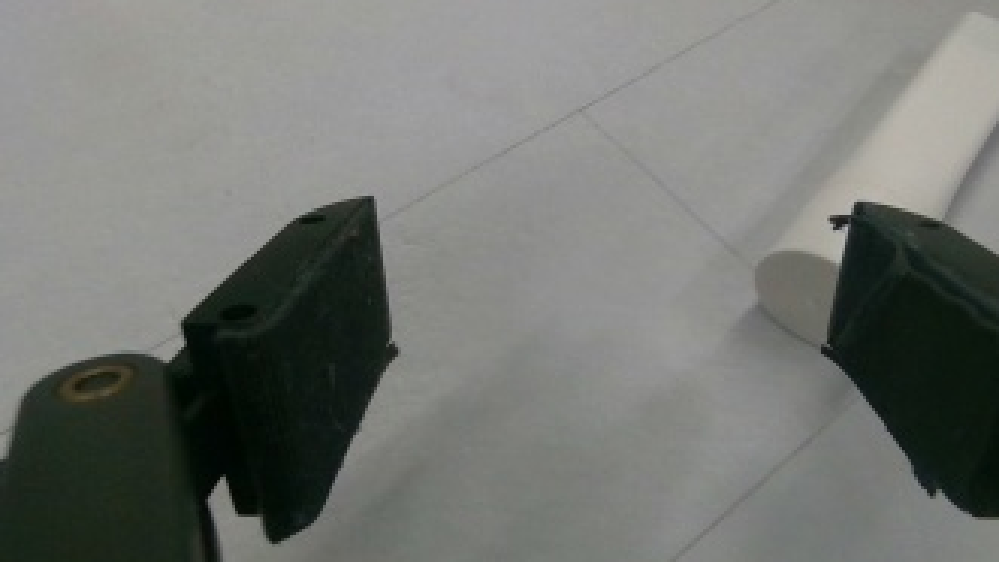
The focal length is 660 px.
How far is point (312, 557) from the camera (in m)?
0.11
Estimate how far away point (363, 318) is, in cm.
9.3
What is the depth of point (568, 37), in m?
0.18
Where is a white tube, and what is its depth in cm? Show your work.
Location: (903, 173)
Edges: (865, 144), (943, 210)
Size in pixels = sqrt((943 - 865)^2 + (210 - 144)^2) = 102 px
Real size ≈ 1.9 cm
Depth = focal length * real size / size in pixels = 660 * 1.9 / 102 = 12.3 cm
